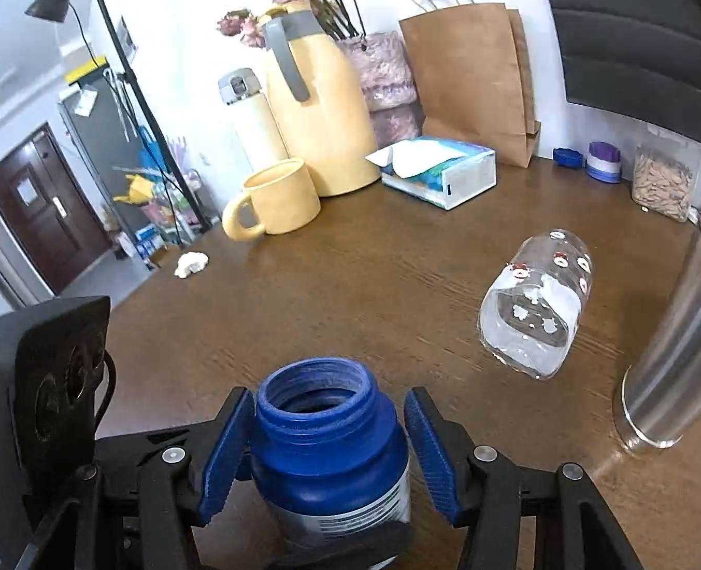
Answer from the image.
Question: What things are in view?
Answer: Blue bottle, mug, jug, tissues, paper bag, glass, metal cylinder

Question: Of the blue jar located at (x=329, y=455) and the yellow jug located at (x=318, y=107), which sits deeper in the scene?
Answer: yellow jug

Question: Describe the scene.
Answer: A robot gripper is positioned around an open blue bottle at a brown wooden table. On the table are a yellow mug, a yellow jug, a tissue pack, a paper bag, a clear glass lying on its side and a metallic cylinder. A dark door and a cluttered area are visible in the background on the left.

Question: Please compare the tissue pack located at (x=438, y=169) and the spot at (x=213, y=342) and say which is nearer to the camera.
Answer: spot at (x=213, y=342)

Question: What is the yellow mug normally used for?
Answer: Drinking hot beverages

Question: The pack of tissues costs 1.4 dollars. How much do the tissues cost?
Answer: The tissues cost 1.4 dollars.

